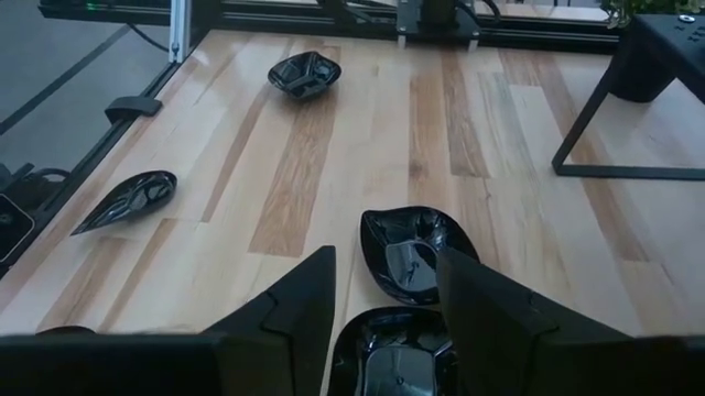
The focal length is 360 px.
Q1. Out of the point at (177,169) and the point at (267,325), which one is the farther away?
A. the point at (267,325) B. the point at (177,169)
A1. B. the point at (177,169)

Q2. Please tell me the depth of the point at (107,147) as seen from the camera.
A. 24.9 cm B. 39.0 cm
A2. B. 39.0 cm

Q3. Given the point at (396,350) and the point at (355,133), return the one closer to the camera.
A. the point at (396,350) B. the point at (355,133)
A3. A. the point at (396,350)

